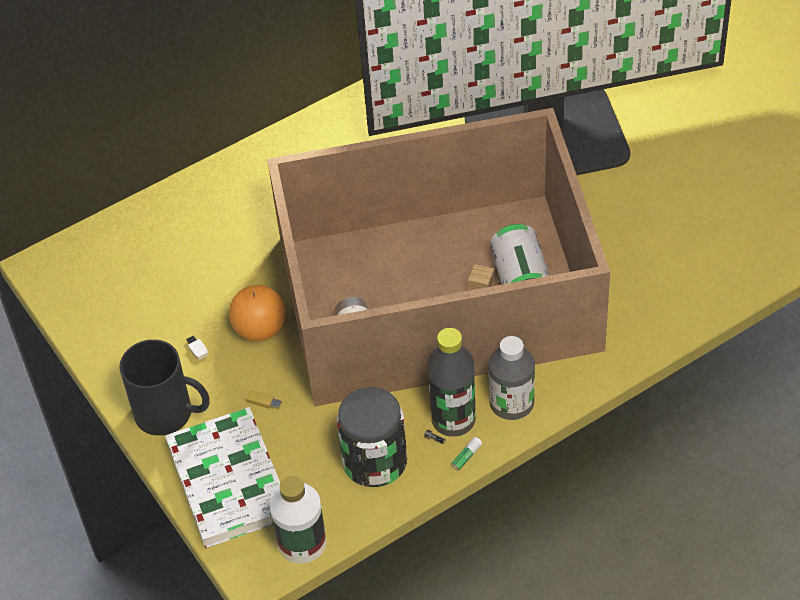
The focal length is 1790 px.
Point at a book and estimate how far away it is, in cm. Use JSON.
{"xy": [225, 476], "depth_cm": 230.3}
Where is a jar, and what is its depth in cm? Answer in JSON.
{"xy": [372, 437], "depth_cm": 221.8}
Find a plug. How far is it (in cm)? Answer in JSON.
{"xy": [262, 400], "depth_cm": 238.8}
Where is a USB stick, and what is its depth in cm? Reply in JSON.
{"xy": [197, 347], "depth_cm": 245.0}
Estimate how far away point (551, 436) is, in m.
2.346
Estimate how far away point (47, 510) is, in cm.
331.2
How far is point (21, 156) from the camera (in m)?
2.463
